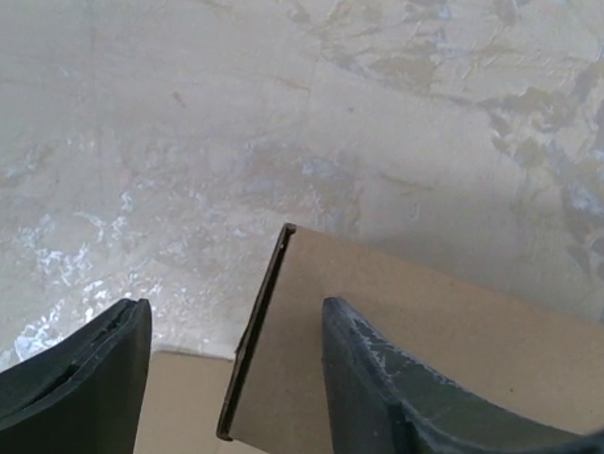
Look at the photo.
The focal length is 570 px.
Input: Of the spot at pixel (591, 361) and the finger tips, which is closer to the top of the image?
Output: the finger tips
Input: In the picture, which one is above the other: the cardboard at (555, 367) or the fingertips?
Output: the fingertips
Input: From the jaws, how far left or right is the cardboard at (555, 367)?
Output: right: 3.2 inches
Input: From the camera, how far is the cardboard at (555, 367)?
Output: approximately 5.5 inches
